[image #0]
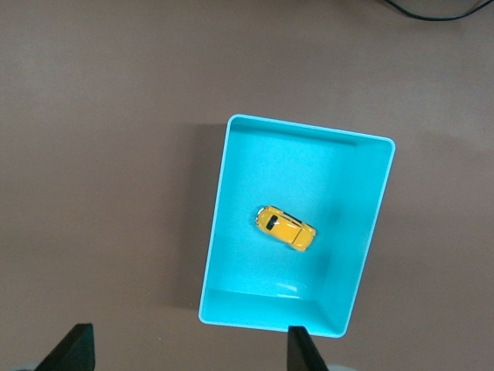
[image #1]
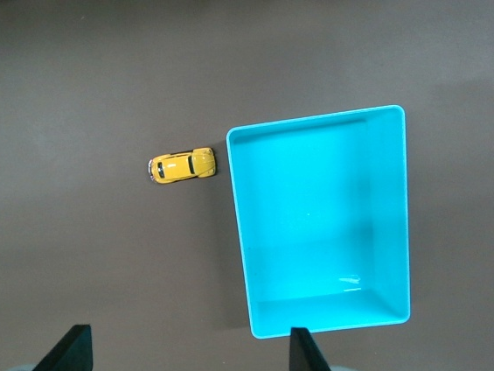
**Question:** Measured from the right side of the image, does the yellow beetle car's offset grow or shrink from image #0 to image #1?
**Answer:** Grow.

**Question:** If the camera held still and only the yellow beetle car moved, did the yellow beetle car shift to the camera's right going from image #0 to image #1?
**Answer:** No.

